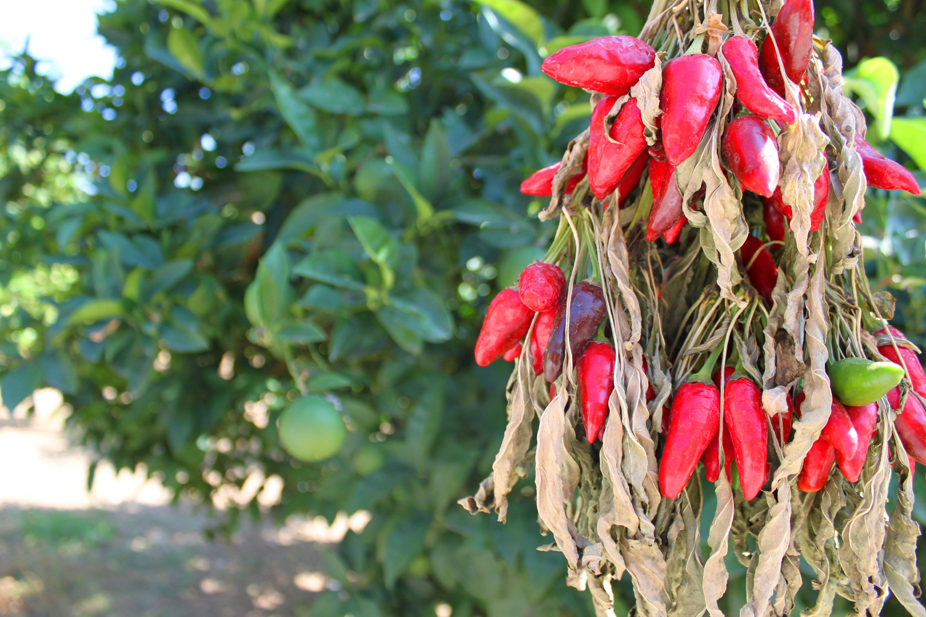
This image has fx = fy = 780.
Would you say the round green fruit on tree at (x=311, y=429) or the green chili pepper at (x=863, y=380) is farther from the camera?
the round green fruit on tree
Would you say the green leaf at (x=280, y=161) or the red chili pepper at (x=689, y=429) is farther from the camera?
the green leaf
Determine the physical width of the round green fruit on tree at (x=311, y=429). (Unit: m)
around 0.053 meters
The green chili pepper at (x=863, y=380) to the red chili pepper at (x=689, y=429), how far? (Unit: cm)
around 6.7 centimeters
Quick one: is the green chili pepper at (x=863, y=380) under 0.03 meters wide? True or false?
true
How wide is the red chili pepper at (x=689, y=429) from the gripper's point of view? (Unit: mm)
around 18 millimeters
